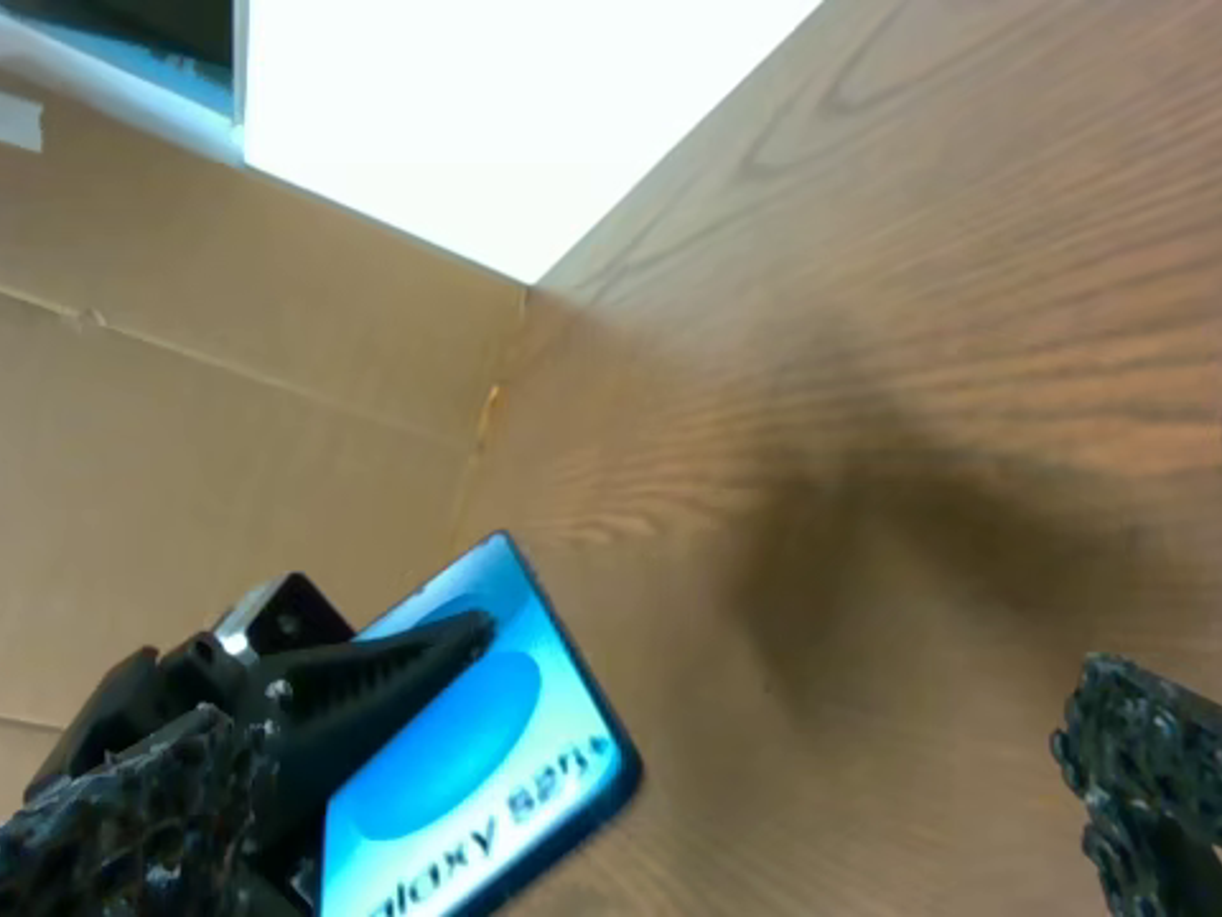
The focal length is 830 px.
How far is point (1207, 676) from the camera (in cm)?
19.3
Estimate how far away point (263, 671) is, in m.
0.239
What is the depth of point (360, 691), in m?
0.222
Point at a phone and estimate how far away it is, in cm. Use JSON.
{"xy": [510, 767], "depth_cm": 17.8}
